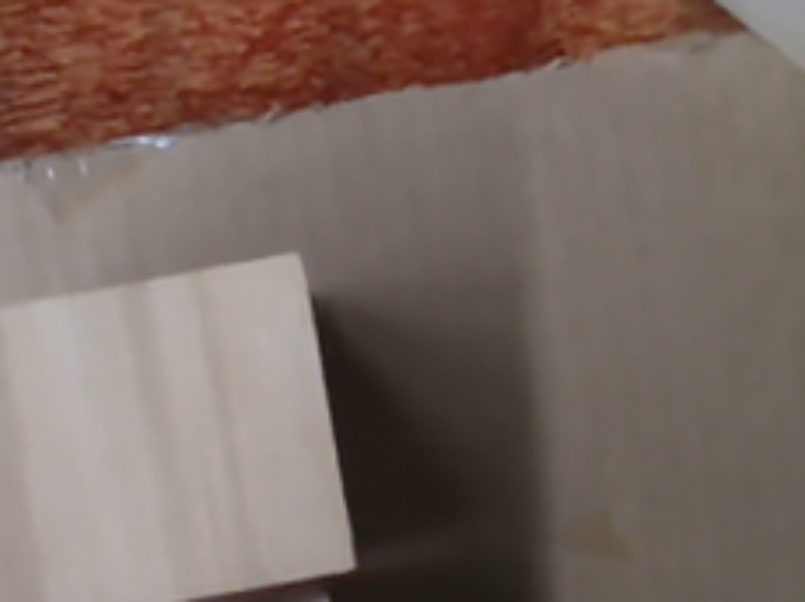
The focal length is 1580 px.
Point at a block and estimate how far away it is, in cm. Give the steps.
Pixel: (166, 383)
Edges: (149, 283), (202, 593)
Size in the image = √((202 − 149)² + (593 − 283)²) = 314 px
Actual size ≈ 5.8 cm
Distance = focal length × actual size / size in the image = 1580 × 5.8 / 314 = 29.2 cm
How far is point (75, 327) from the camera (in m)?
0.291
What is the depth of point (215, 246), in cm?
35.2
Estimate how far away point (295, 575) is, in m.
0.291
